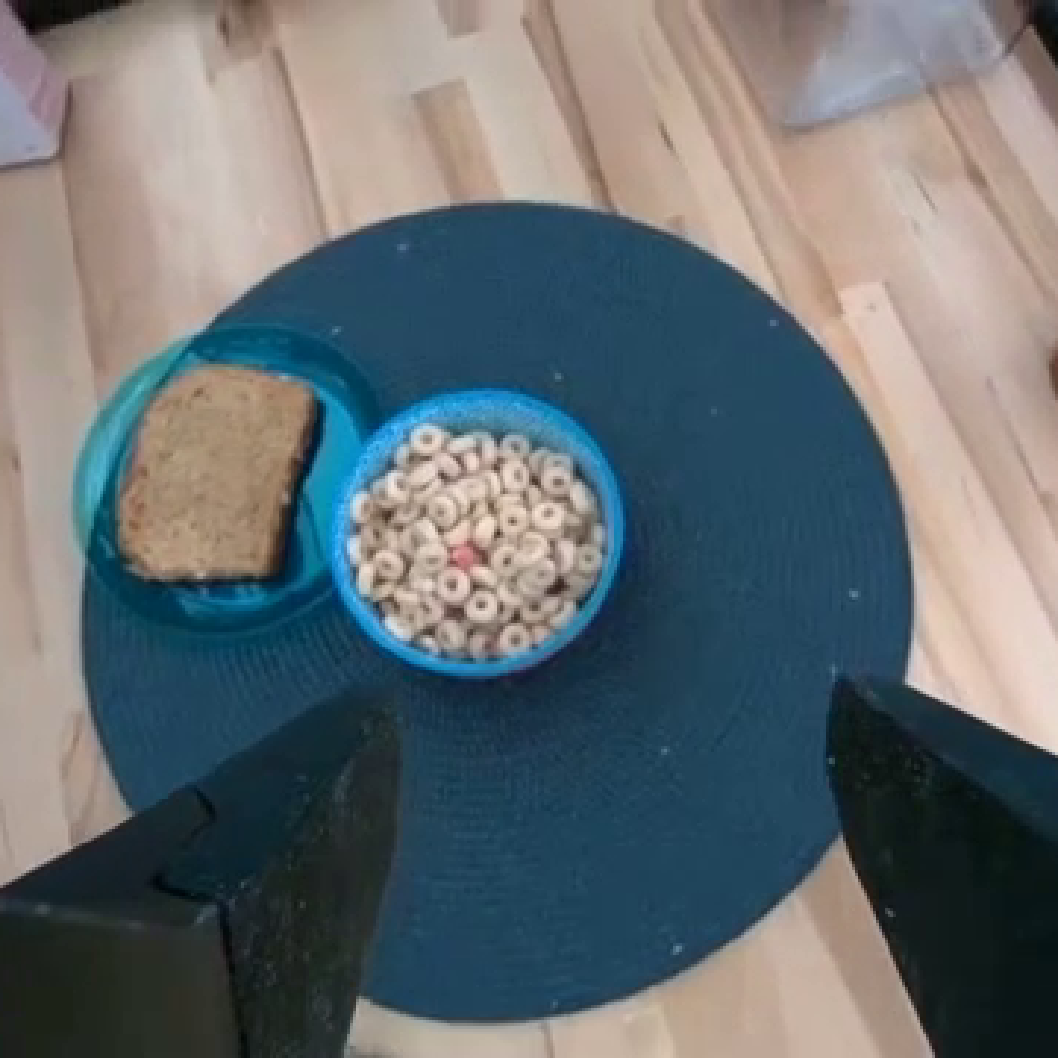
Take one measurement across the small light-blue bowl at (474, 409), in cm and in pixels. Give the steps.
Actual size ≈ 11.8 cm
Opposite edges: (351, 470), (604, 596)
Size in the image = √((604 − 351)² + (596 − 470)²) = 283 px
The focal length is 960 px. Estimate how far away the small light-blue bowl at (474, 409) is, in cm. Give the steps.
Distance from the camera = focal length × actual size ÷ size in the image = 960 × 11.8 ÷ 283 = 40.0 cm
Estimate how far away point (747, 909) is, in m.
0.385
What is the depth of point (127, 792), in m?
0.422
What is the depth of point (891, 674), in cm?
40.8
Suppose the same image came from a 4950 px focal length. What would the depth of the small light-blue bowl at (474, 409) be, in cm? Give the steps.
Distance from the camera = focal length × actual size ÷ size in the image = 4950 × 11.8 ÷ 283 = 206.4 cm
